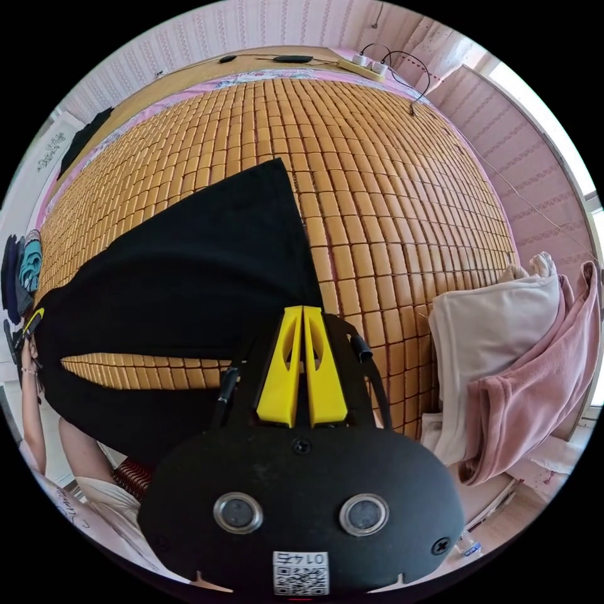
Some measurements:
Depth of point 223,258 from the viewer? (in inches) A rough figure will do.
7
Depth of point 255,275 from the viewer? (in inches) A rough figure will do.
7
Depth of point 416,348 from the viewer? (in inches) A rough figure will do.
7
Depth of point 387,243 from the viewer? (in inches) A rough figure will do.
8
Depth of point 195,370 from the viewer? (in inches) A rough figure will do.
7
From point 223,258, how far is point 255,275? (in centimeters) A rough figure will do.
4
